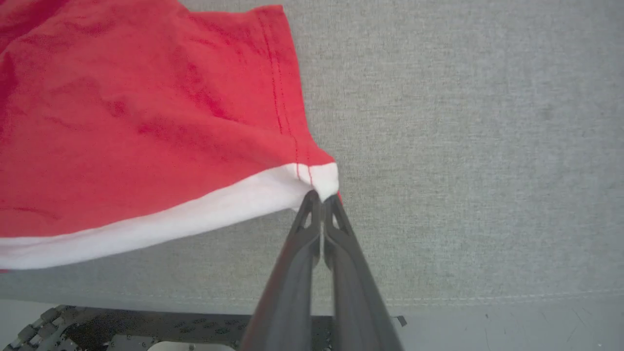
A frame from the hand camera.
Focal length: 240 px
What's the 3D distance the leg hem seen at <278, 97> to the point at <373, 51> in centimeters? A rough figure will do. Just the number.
7
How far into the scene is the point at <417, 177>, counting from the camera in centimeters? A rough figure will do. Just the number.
15
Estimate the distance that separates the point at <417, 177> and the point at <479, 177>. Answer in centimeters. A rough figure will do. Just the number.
4
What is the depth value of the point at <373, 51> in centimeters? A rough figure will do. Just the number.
15
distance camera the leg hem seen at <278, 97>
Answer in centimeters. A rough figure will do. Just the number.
16
